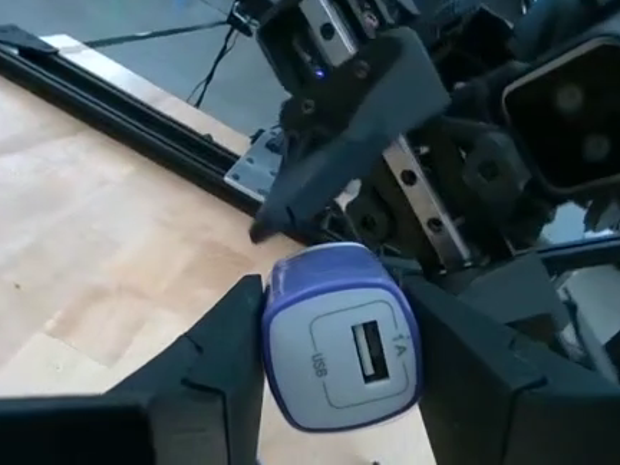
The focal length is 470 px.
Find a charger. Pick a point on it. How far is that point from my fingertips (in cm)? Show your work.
Where the fingertips would meet: pixel (331, 292), depth ≈ 11.0 cm
Charger: pixel (340, 336), depth ≈ 8.3 cm
Ahead = object depth - fingertip depth = 8.3 - 11.0 = -2.7 cm
Right of the fingertips ≈ -0.1 cm
Down from the fingertips ≈ 0.3 cm
Total distance = sqrt(ahead^2 + right^2 + down^2) = sqrt((-2.7)^2 + (-0.1)^2 + 0.3^2) = 2.7 cm
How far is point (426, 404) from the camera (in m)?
0.088
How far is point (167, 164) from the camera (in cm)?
45.9
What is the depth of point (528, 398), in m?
0.057
